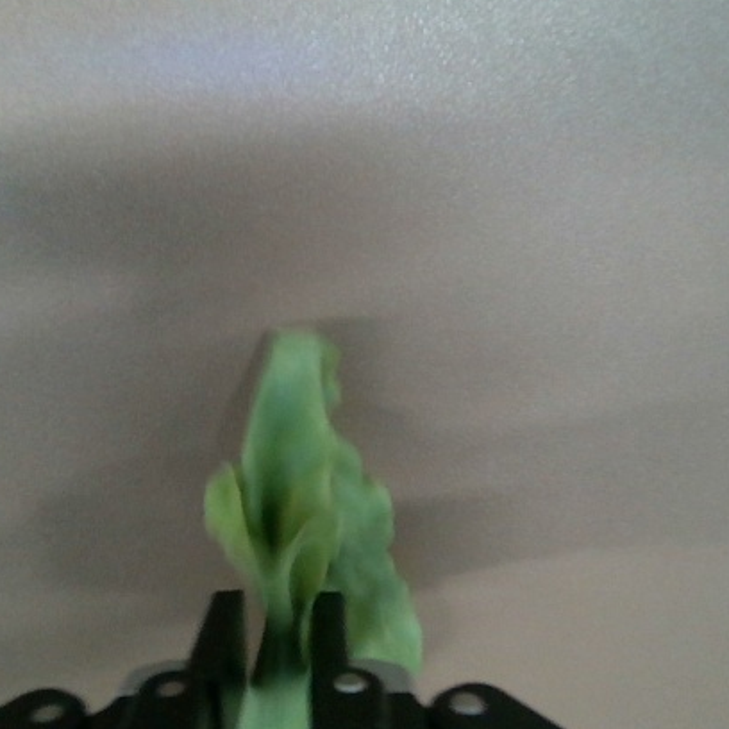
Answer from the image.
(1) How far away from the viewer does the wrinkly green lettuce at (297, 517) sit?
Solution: 136 mm
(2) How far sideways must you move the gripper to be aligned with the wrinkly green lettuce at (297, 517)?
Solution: Right: 5 mm
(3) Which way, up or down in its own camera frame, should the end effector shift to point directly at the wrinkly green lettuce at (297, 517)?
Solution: Up
